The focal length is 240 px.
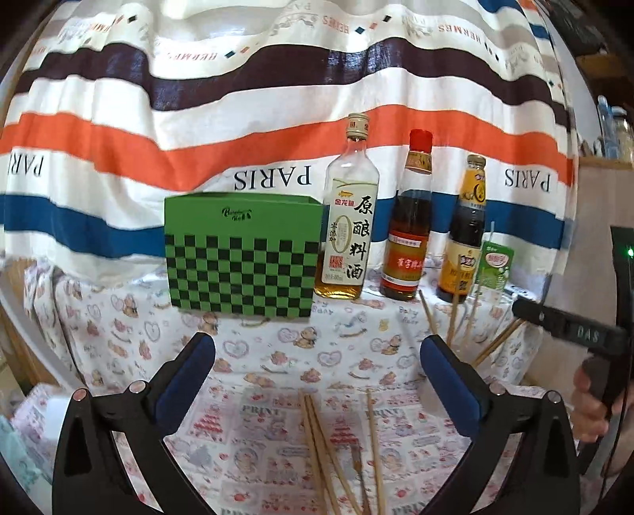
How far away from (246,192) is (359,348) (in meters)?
0.286

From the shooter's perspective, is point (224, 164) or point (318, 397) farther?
point (318, 397)

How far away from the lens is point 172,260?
0.238 meters

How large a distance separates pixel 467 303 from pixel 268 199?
1.195 ft

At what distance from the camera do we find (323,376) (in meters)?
0.338

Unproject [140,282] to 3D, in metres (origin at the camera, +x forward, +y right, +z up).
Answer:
(0.293, -0.260, -0.026)

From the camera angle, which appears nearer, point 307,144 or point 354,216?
point 354,216

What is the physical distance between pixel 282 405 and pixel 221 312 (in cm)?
16.1

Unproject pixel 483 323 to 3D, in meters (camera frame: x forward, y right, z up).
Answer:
(0.348, 0.296, -0.105)

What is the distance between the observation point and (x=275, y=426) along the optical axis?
0.264 metres

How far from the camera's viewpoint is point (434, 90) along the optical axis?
0.932ft

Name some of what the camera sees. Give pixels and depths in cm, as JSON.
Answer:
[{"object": "small fork", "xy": [359, 468], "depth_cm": 20.7}, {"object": "green checkered box", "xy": [242, 258], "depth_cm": 24.7}]

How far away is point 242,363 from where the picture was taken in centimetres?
31.3

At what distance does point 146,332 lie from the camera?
282mm

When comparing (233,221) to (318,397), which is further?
(318,397)

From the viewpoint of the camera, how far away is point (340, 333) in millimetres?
318

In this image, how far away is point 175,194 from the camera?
0.280 metres

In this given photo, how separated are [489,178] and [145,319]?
0.601 metres
